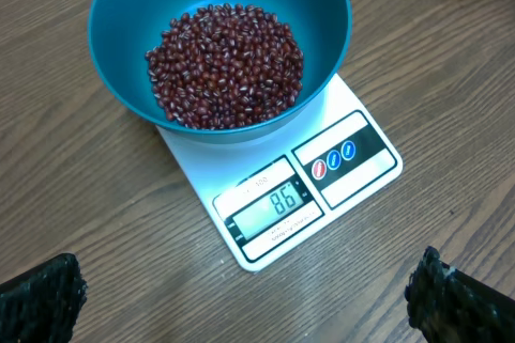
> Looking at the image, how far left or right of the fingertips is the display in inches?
0.9 inches right
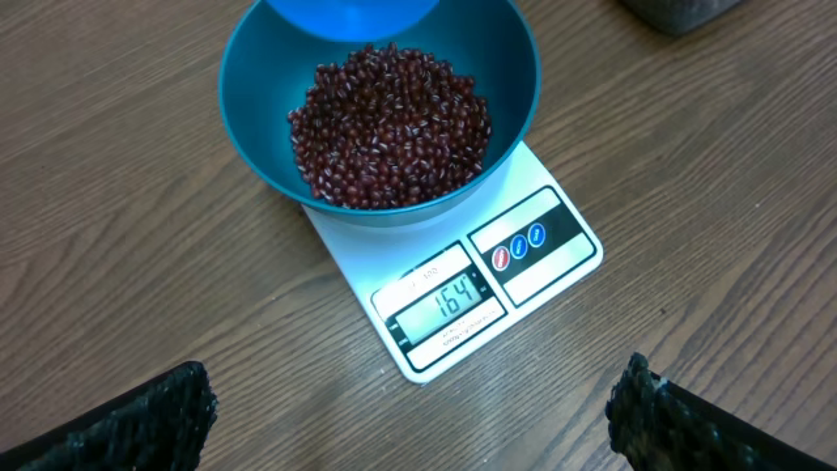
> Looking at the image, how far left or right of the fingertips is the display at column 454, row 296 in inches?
0.9 inches right
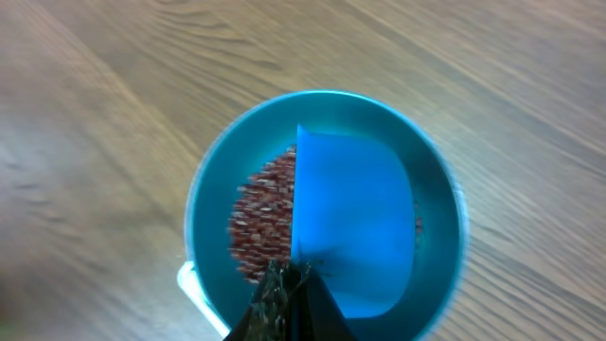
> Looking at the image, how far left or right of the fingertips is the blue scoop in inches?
0.8 inches right
